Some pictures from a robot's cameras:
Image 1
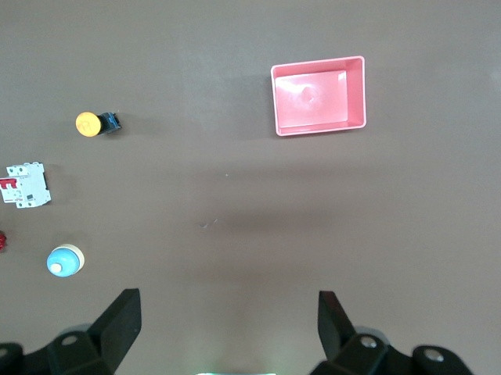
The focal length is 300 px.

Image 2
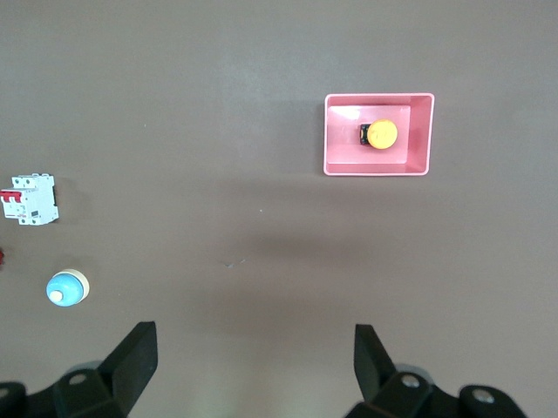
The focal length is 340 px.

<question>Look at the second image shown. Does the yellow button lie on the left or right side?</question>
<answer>Right</answer>
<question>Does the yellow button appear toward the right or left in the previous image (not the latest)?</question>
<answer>Left</answer>
